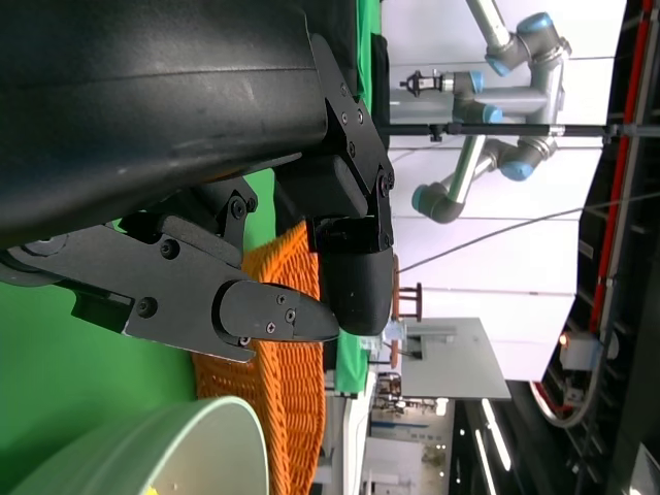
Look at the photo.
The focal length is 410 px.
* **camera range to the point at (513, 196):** 6.6 ft
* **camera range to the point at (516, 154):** 5.4 ft
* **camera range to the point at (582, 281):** 15.2 ft
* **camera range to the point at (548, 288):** 7.4 ft
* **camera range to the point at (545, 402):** 17.5 ft
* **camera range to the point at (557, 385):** 17.4 ft
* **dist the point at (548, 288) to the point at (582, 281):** 9.5 ft
